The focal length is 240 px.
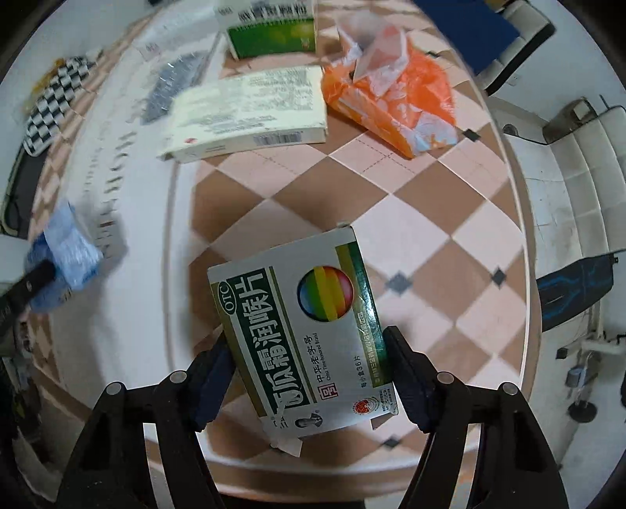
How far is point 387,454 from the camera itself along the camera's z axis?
0.381ft

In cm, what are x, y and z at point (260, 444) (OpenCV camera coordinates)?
(-3.2, 11.4, 12.1)

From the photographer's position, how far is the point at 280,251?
0.288 feet

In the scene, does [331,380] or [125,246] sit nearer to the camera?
[331,380]

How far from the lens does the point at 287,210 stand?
0.441 feet

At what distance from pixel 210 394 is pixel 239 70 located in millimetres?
229

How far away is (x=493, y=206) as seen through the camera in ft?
0.412

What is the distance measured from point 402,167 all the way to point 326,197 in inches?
2.06

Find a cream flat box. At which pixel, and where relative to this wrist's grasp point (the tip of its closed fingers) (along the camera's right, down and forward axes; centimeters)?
(250, 114), offset (-3.8, -13.0, -0.6)

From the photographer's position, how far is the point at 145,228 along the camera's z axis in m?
0.140

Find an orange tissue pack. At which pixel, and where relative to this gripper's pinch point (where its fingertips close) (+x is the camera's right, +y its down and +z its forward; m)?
(395,98), offset (0.050, -0.138, -0.016)

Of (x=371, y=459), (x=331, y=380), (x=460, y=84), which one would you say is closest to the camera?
(x=331, y=380)

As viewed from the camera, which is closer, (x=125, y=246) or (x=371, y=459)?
(x=371, y=459)

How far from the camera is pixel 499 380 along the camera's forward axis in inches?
4.51

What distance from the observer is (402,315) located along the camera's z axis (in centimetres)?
12.5

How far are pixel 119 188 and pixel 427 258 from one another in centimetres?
23.6

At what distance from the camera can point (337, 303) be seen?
0.088 metres

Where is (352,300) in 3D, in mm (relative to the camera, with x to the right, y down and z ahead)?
(15, 13, 88)

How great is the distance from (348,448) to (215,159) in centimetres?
20.6
